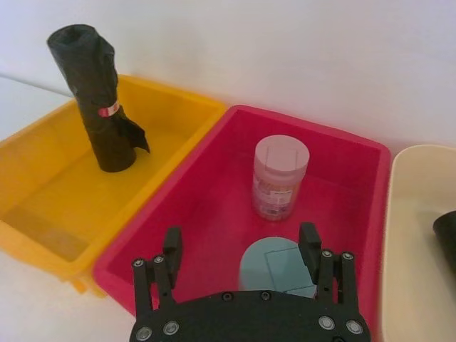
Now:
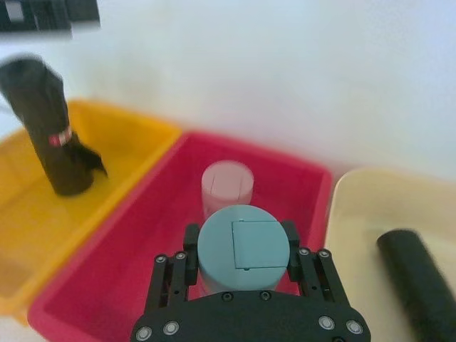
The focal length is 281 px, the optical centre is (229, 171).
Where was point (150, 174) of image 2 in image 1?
[200, 147]
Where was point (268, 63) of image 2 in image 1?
[326, 29]
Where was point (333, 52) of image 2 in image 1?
[402, 13]
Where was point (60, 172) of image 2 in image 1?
[107, 145]
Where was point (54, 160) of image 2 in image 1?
[102, 133]
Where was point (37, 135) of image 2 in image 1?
[87, 106]
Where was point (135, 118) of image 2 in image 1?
[178, 93]
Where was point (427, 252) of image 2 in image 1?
out of view
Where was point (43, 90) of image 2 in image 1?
[96, 57]
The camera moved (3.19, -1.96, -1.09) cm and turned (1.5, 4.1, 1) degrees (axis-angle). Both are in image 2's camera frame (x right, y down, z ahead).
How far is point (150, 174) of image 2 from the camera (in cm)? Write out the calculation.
Same point in image 1: (200, 147)
Lens distortion: small
Corrected for the turn = (200, 147) rotated by (-1.5, -4.1, -1) degrees = (179, 155)
Disparity in x = 179 − 150 = 29 px
Pixels from centre = 179 − 229 = -50 px
Depth = (focal length × move right − pixels from centre × move ahead) / disparity = (281 × 3.19 − (-50) × (-1.09)) / 29 = (896.39 − 54.5) / 29 = 841.89 / 29 = 29.0 cm
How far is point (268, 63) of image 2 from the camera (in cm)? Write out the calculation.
Same point in image 1: (326, 29)
Lens distortion: small
Corrected for the turn = (326, 29) rotated by (-1.5, -4.1, -1) degrees = (301, 40)
Disparity in x = 301 − 268 = 33 px
Pixels from centre = 301 − 229 = 72 px
Depth = (focal length × move right − pixels from centre × move ahead) / disparity = (281 × 3.19 − 72 × (-1.09)) / 33 = (896.39 − (-78.48)) / 33 = 974.87 / 33 = 29.5 cm
